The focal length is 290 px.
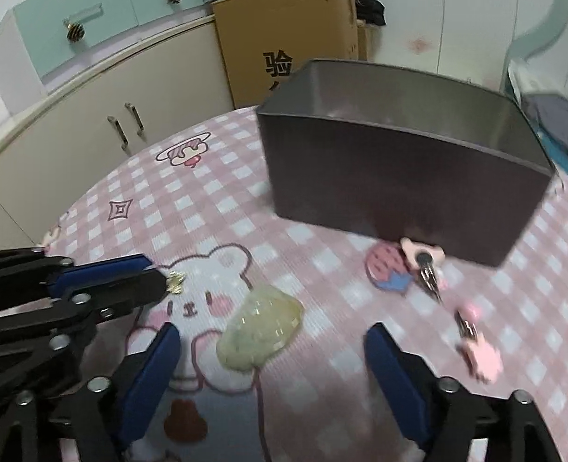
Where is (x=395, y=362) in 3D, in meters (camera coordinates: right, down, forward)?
(0.037, 0.042, 0.082)

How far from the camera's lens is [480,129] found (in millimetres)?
159

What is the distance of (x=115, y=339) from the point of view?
0.127 m

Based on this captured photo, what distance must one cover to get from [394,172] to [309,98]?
0.321 feet

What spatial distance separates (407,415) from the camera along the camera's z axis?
6.6 centimetres

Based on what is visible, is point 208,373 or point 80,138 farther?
point 80,138

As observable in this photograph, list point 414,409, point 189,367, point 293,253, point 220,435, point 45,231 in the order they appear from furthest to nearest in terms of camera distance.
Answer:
point 45,231, point 293,253, point 189,367, point 220,435, point 414,409

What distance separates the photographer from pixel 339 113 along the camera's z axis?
20.1 cm

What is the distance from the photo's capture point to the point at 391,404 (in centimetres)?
7.7

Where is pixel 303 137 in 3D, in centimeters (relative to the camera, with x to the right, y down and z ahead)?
(0.9, -4.2, 12.3)

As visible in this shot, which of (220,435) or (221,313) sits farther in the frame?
(221,313)

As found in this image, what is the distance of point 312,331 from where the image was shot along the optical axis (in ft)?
0.404

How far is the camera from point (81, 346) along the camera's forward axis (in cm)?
8.2

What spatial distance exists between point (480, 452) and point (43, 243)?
33.0cm

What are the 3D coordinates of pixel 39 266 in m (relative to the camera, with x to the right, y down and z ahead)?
(-0.121, 0.015, 0.104)

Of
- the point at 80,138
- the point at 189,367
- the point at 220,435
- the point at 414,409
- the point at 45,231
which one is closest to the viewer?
the point at 414,409

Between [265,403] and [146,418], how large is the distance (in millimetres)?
53

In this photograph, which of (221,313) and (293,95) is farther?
(293,95)

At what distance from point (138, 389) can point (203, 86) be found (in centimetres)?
102.7

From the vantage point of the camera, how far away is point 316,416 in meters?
0.098

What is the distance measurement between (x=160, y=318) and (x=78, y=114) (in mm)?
641

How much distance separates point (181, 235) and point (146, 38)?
0.920m

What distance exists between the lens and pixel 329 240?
0.512 feet
